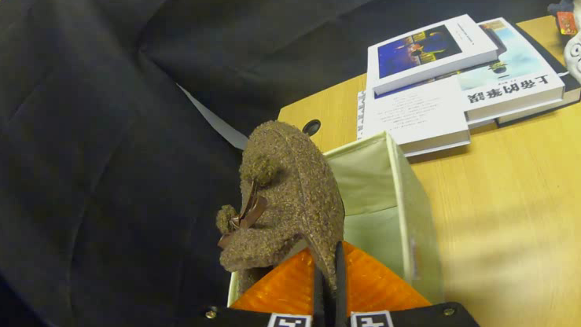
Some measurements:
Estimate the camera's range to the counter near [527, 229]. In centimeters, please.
About 20.9 cm from the camera.

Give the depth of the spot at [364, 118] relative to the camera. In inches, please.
Somewhere near 16.6 in.

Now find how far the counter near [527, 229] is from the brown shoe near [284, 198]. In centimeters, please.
Just about 31.0 cm.

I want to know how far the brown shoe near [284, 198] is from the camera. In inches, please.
About 5.7 in from the camera.

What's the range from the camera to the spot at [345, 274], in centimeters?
The camera is 10.3 cm from the spot at [345, 274].

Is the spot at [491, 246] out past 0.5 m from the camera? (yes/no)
no

